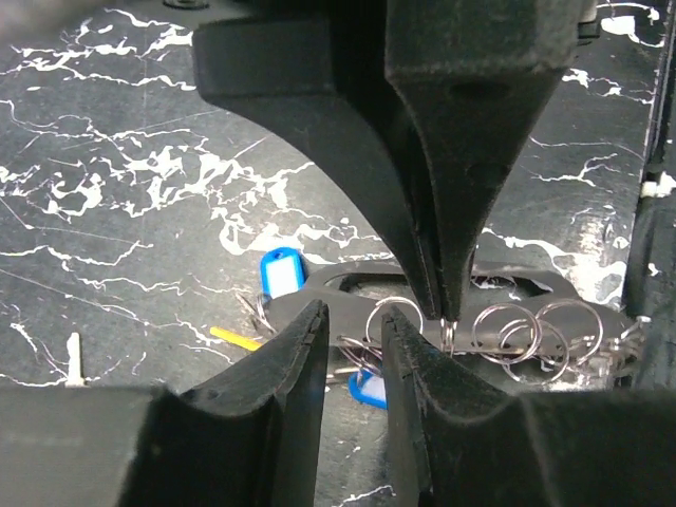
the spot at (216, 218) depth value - 27.7 centimeters
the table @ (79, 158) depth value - 31.6 centimeters
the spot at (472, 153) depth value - 8.2 centimeters
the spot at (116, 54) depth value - 34.1 centimeters
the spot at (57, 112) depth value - 33.6 centimeters
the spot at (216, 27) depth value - 6.2 centimeters
